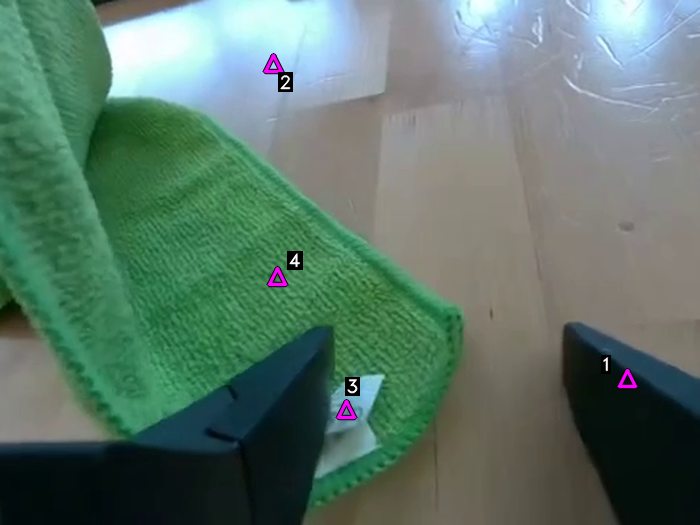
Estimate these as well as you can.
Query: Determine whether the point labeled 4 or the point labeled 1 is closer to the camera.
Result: the point labeled 1
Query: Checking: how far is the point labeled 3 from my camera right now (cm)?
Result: about 10.7 cm
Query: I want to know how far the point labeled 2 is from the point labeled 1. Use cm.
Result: about 20.4 cm
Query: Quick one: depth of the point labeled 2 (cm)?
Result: about 22.4 cm
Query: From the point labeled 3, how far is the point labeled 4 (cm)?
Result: about 4.6 cm
